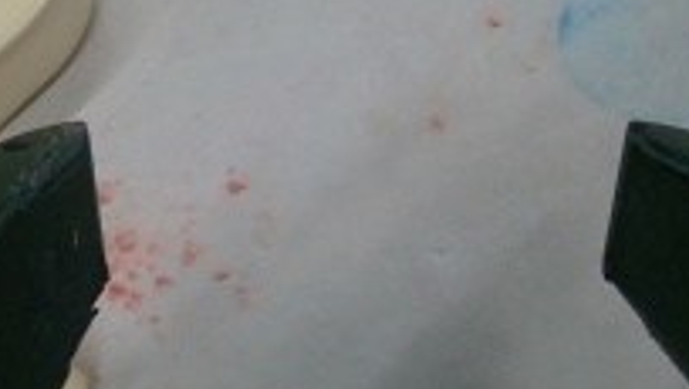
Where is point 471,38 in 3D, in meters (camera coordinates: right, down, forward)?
(0.028, -0.035, 0.168)

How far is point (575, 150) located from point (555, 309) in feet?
0.112

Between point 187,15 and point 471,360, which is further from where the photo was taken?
point 187,15

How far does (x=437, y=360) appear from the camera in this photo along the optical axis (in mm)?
134

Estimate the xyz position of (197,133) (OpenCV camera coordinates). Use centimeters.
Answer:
(-3.4, -1.4, 17.1)

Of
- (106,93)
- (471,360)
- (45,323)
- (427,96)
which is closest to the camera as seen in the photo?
(45,323)

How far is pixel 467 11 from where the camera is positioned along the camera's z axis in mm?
172

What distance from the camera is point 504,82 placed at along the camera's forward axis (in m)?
0.160

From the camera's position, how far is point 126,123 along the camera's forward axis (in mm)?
177

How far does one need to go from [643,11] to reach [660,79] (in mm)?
18

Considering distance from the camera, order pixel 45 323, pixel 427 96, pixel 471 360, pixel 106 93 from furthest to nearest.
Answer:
1. pixel 106 93
2. pixel 427 96
3. pixel 471 360
4. pixel 45 323

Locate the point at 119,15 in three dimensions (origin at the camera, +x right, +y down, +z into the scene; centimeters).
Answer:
(-6.0, -4.8, 19.5)

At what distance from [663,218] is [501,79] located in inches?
2.77

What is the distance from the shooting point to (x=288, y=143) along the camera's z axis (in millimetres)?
164

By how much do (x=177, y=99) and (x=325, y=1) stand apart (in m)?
0.044

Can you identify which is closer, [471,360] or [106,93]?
[471,360]

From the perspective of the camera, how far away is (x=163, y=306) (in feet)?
0.493

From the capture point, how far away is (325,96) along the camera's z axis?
0.168m

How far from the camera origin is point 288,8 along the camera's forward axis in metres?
0.184

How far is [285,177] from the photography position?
0.160m

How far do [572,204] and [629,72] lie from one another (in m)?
0.034

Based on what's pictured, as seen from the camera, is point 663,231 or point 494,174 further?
point 494,174

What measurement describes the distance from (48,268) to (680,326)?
80mm
